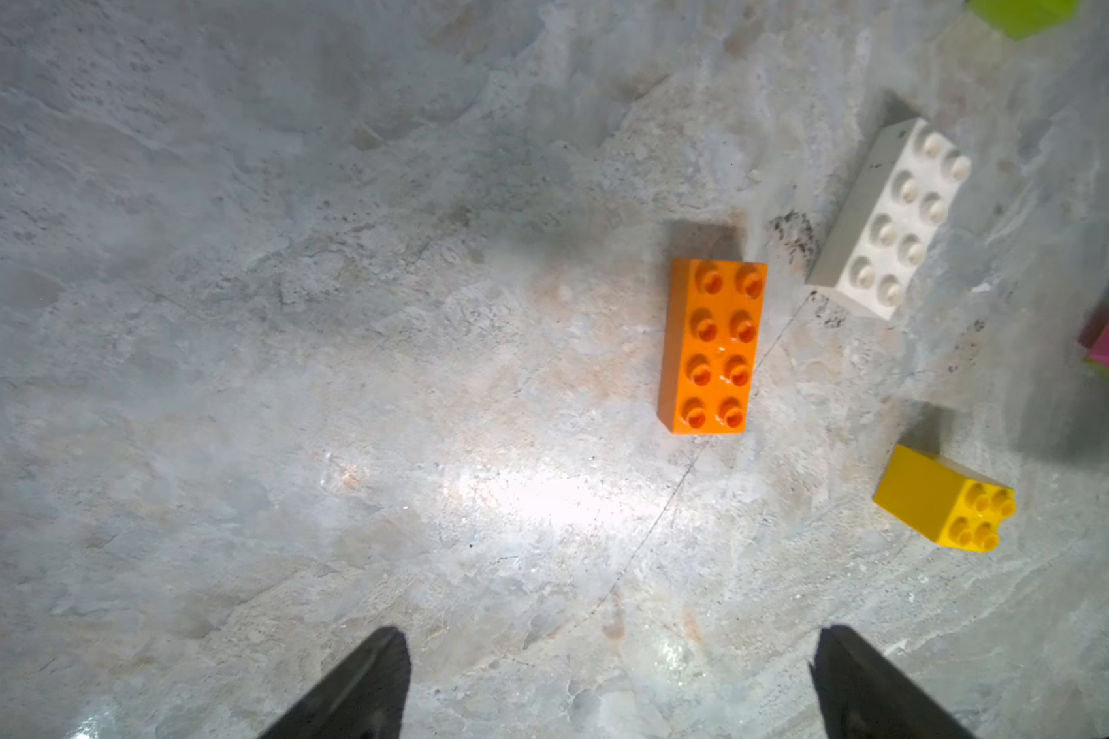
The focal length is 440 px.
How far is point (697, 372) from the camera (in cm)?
17.0
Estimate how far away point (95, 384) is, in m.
0.142
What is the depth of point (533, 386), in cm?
17.6
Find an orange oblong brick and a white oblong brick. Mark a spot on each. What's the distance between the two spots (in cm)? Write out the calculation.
Orange oblong brick: pixel (712, 346), depth ≈ 16.9 cm
White oblong brick: pixel (887, 217), depth ≈ 17.1 cm
Difference in the image plane ≈ 8.3 cm
Depth difference = 17.1 - 16.9 = 0.2 cm
Total distance = √(difference in the image plane² + depth difference²) = √(8.3² + 0.2²) = 8.3 cm
